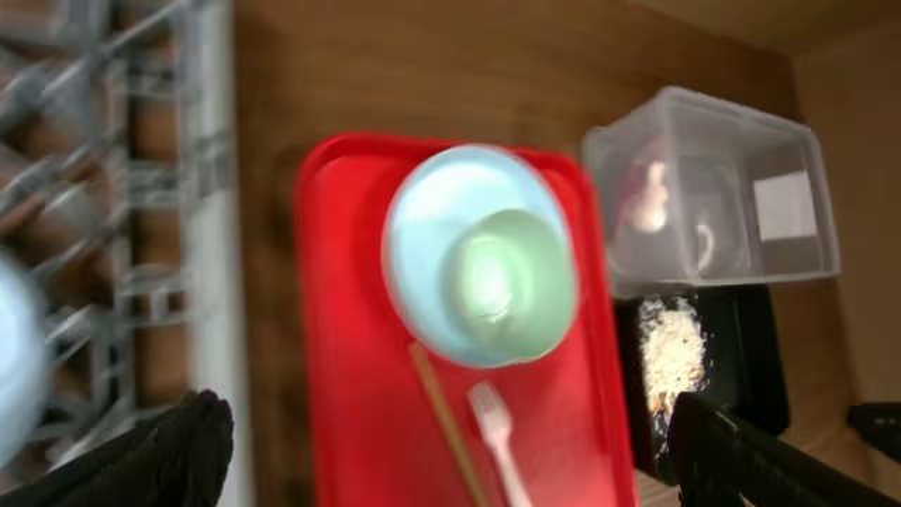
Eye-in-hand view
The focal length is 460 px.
The planar move that aligns the end effector with the red tray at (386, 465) is 5 cm to the left and 21 cm down.
To line the gripper up with the blue-white plate at (473, 182), it needs to move 2 cm to the right.
The distance between the lens and the red tray is 33 cm.
To reach the white plastic fork, the hand has to go right.
